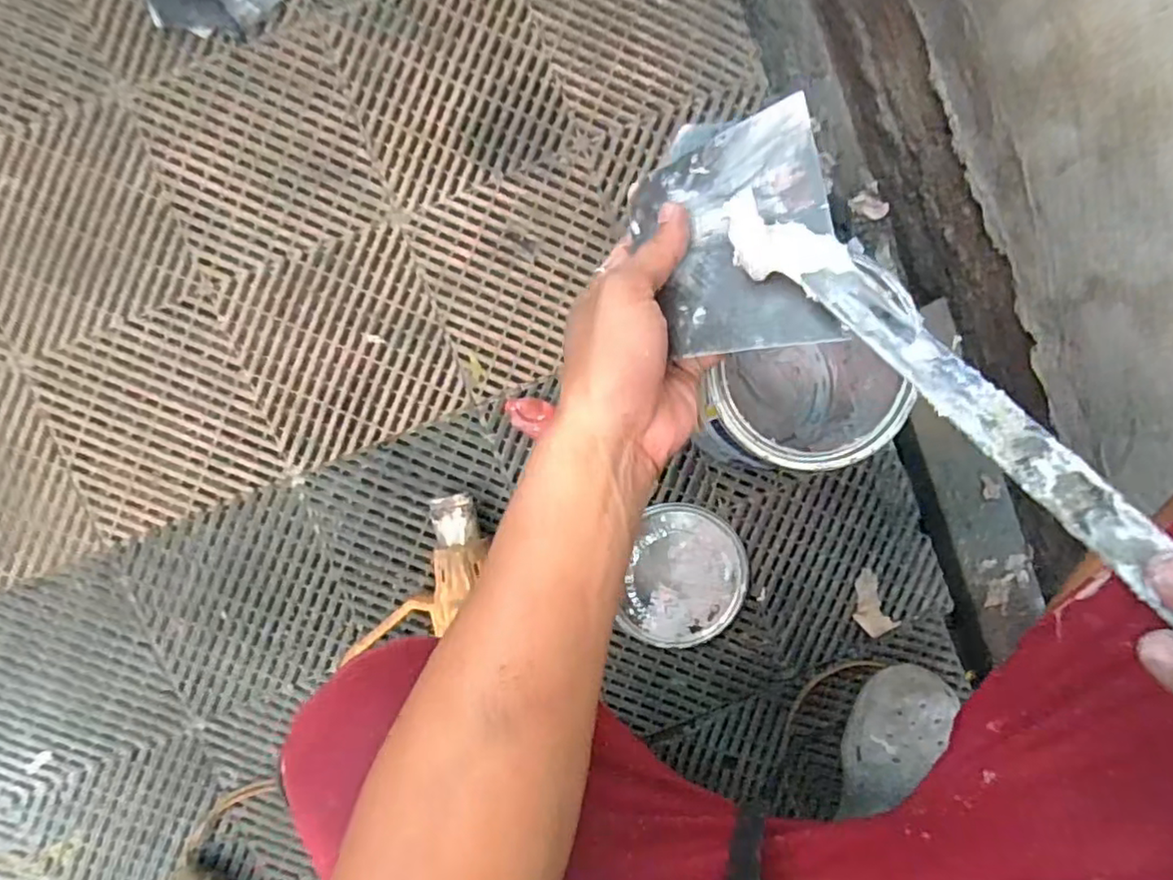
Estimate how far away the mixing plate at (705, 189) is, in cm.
32.7
